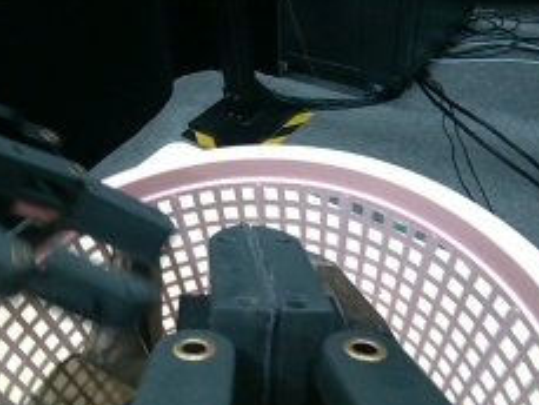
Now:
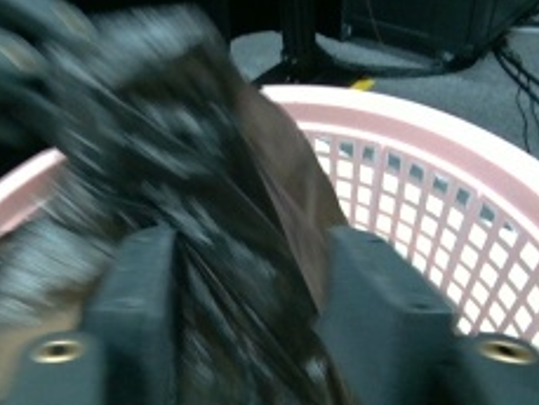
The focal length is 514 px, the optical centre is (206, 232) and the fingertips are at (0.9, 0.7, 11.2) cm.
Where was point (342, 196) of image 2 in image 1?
[312, 240]
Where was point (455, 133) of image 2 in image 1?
[410, 182]
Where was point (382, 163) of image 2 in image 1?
[347, 210]
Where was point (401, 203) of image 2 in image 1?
[366, 244]
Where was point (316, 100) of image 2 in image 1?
[285, 156]
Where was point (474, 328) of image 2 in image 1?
[437, 351]
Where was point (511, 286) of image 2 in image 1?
[469, 314]
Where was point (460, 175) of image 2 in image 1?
[416, 219]
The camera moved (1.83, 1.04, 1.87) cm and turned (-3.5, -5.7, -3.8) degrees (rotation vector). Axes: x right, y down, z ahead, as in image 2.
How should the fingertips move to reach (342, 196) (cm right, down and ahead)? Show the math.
Match in image 1: (312, 240)
Lens distortion: small
Without the rotation = (312, 240) rotated by (3.5, 5.7, 3.8) degrees = (367, 217)
Shift in x = 367 - 342 = 25 px
Pixels from centre = 367 - 206 = 161 px
Depth = (focal length * move right - pixels from centre * move ahead) / shift = (514 * 1.83 - 161 * 1.87) / 25 = (940.62 - 301.07) / 25 = 639.55 / 25 = 25.6 cm
Right of the camera = (x - centre x) * depth / focal length = (342 - 206) * 25.6 / 514 = 6.8 cm
Down from the camera = (y - centre y) * depth / focal length = (196 - 232) * 25.6 / 514 = -1.8 cm
From the fingertips = (right, down, depth) - fingertips = (6.8, -1.8, 25.6) - (0.9, 0.7, 11.2) = (5.9, -2.5, 14.4) cm
Between the fingers? no
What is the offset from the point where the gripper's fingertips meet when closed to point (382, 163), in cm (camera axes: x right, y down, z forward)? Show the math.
Match in image 1: (347, 210)
Lens distortion: small
Without the rotation = (347, 210) rotated by (3.5, 5.7, 3.8) degrees = (407, 189)
Shift in y = 189 - 163 = 26 px
Pixels from centre = 189 - 232 = -43 px
Depth = (focal length * move down - pixels from centre * move ahead) / shift = (514 * 1.04 - (-43) * 1.87) / 26 = (534.56 - (-80.41)) / 26 = 614.97 / 26 = 23.7 cm
Right of the camera = (x - centre x) * depth / focal length = (382 - 206) * 23.7 / 514 = 8.1 cm
Down from the camera = (y - centre y) * depth / focal length = (163 - 232) * 23.7 / 514 = -3.2 cm
From the fingertips = (right, down, depth) - fingertips = (8.1, -3.2, 23.7) - (0.9, 0.7, 11.2) = (7.2, -3.9, 12.5) cm
Between the fingers? no
